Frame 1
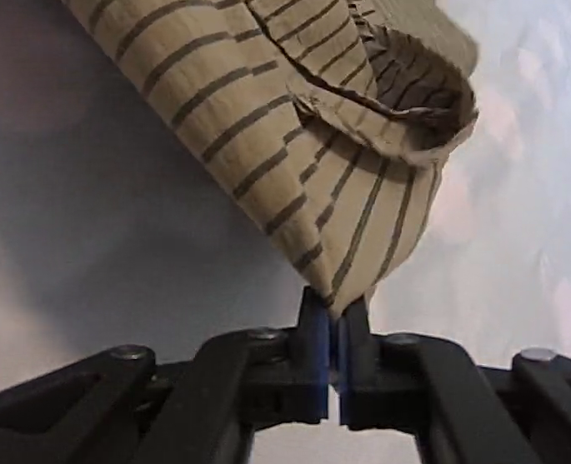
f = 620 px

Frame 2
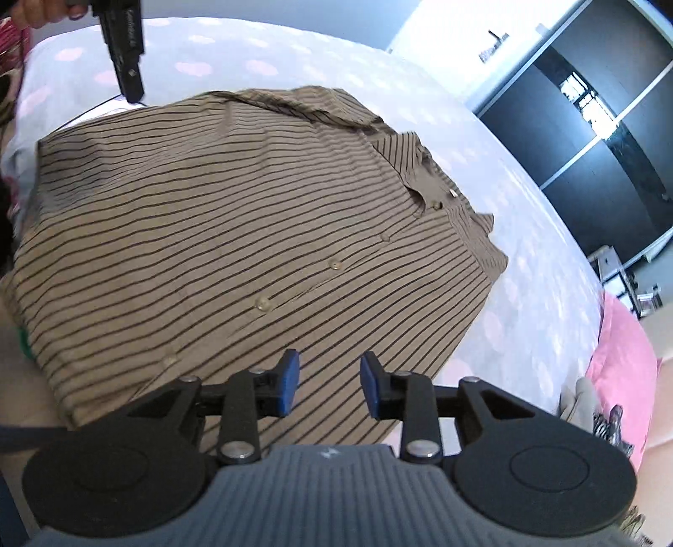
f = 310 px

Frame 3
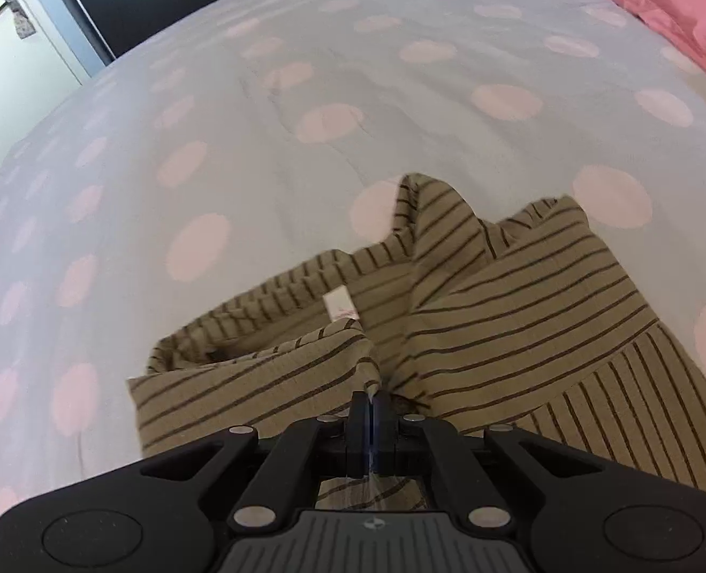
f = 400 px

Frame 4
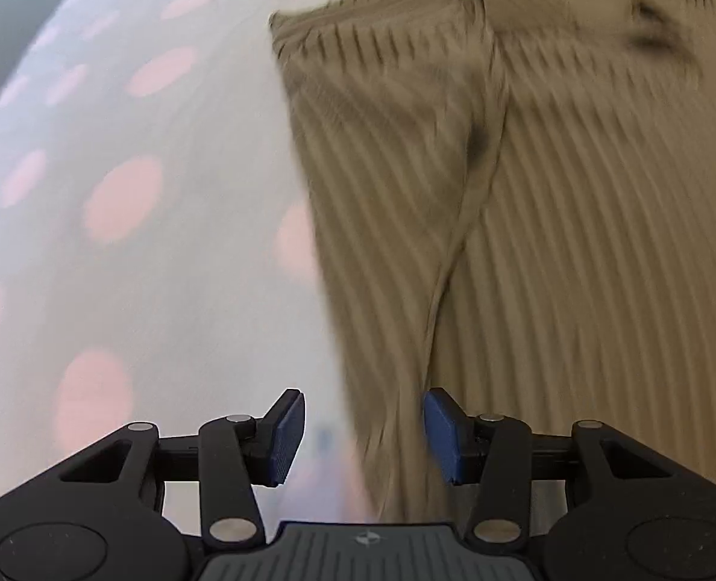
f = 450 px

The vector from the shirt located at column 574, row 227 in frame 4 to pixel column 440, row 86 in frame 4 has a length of 11 cm.
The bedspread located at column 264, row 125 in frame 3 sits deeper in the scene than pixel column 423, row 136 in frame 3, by 7 cm.
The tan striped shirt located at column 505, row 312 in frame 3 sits 20 cm from the camera.
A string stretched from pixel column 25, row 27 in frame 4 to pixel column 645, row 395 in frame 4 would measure 212 cm.
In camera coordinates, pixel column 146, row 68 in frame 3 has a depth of 66 cm.
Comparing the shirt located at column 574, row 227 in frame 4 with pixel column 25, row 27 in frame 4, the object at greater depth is pixel column 25, row 27 in frame 4.
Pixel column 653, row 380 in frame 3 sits 16 cm from the camera.
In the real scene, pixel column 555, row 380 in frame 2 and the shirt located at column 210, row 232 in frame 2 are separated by 68 cm, point to point.
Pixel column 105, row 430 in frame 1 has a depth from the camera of 8 cm.
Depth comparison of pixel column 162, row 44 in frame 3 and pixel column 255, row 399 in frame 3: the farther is pixel column 162, row 44 in frame 3.
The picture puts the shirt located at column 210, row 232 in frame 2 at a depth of 30 cm.
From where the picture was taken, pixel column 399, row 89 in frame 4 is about 25 cm away.
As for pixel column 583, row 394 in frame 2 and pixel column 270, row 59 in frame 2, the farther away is pixel column 270, row 59 in frame 2.
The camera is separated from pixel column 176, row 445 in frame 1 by 7 cm.
